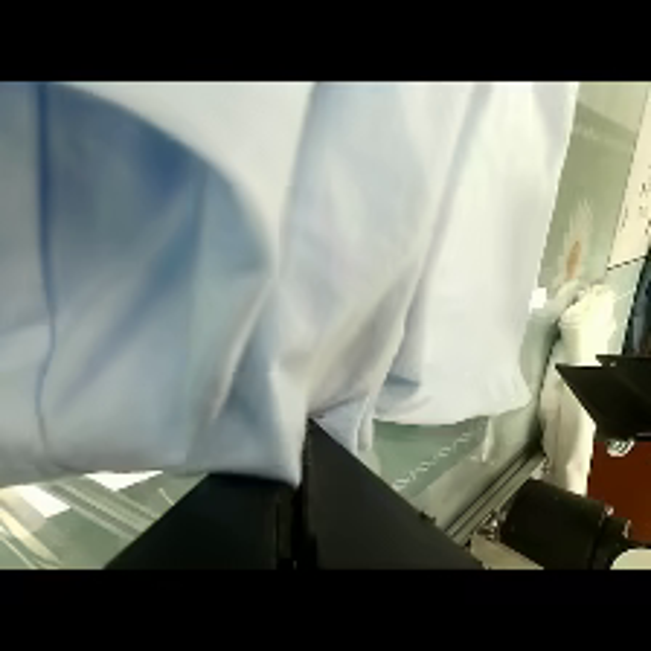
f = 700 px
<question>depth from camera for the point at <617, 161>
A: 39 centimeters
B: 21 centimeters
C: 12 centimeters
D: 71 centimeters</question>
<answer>D: 71 centimeters</answer>
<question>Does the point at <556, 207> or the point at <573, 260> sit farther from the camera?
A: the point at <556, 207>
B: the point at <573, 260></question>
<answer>B: the point at <573, 260></answer>
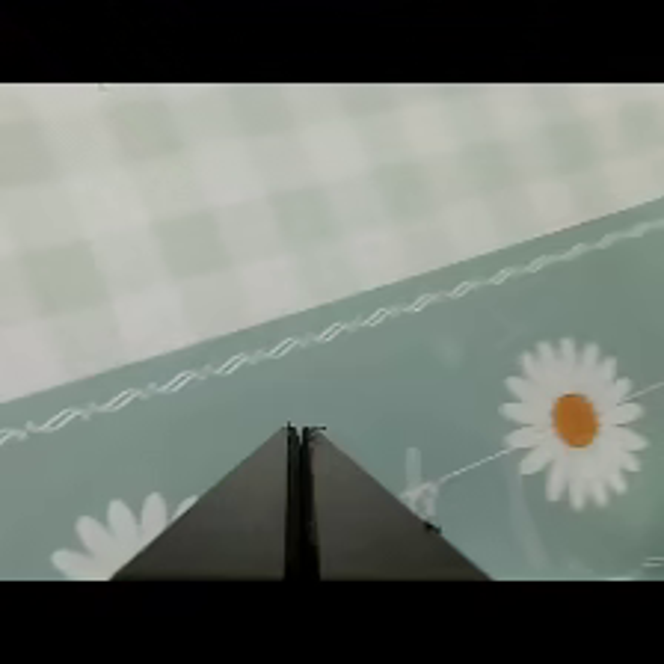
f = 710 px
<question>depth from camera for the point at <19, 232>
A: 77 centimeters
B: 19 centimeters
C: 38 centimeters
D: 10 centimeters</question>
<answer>C: 38 centimeters</answer>
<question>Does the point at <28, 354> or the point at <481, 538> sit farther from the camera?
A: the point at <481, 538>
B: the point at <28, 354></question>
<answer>A: the point at <481, 538></answer>
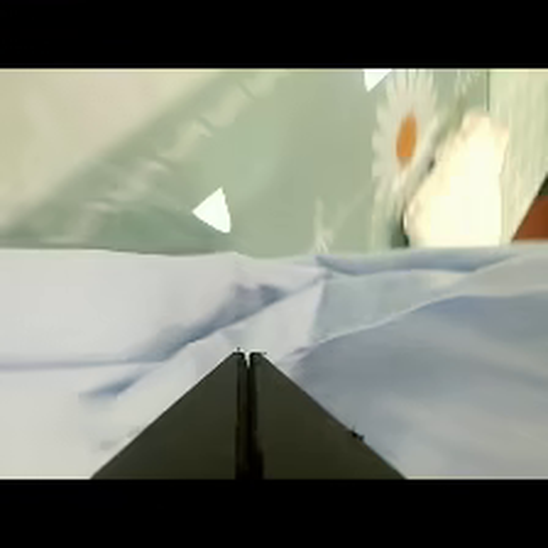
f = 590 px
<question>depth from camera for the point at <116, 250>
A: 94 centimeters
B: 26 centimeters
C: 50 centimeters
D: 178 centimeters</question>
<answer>B: 26 centimeters</answer>
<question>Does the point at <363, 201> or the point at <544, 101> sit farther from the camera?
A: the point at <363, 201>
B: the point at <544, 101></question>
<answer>B: the point at <544, 101></answer>
